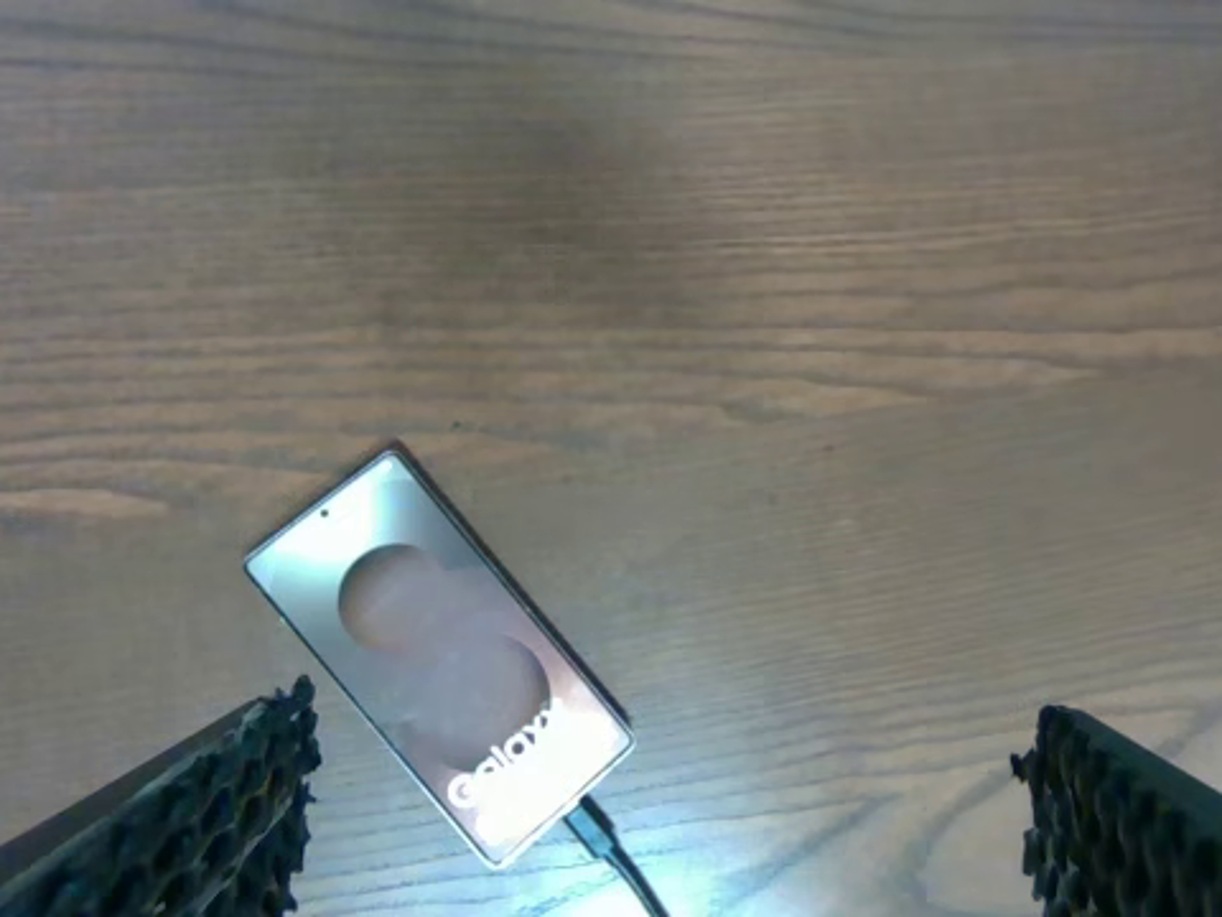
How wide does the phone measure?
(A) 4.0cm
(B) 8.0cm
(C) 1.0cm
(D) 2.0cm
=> (B) 8.0cm
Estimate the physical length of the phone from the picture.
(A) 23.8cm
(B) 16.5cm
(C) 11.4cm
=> (B) 16.5cm
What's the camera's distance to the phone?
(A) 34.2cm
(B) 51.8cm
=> (A) 34.2cm
